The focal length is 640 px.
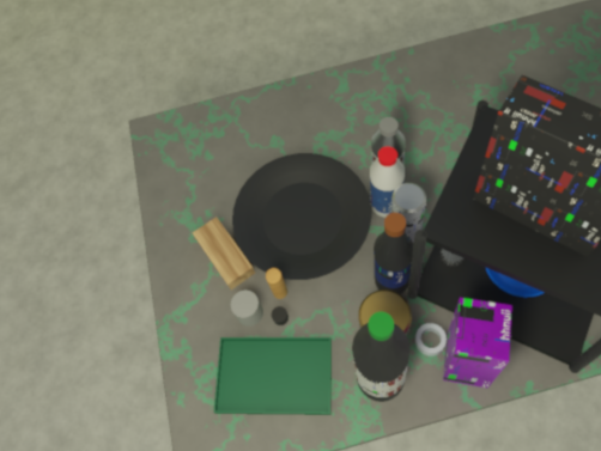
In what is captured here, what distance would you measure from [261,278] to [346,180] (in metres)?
0.234

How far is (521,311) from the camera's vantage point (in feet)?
3.351

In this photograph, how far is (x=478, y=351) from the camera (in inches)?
32.89

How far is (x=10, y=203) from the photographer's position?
2.298 m

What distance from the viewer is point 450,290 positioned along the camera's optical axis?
3.439 feet

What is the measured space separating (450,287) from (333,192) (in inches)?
10.64

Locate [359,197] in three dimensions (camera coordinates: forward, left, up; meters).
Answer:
(1.133, -0.106, 0.049)

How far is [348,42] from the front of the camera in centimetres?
243.6

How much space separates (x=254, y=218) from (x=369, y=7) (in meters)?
1.643

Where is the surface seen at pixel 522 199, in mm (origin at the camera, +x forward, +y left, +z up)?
(782, -275, 33)

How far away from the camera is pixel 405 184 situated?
3.293 feet

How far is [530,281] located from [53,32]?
7.931 feet

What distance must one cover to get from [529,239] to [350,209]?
14.88 inches

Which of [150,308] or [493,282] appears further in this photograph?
[150,308]

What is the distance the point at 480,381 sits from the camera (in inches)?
37.75

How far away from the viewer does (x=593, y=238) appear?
0.762 m

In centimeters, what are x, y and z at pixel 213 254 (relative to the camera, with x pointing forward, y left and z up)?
(110.6, 14.9, -4.9)

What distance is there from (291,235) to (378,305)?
0.207 metres

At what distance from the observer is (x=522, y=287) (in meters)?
1.030
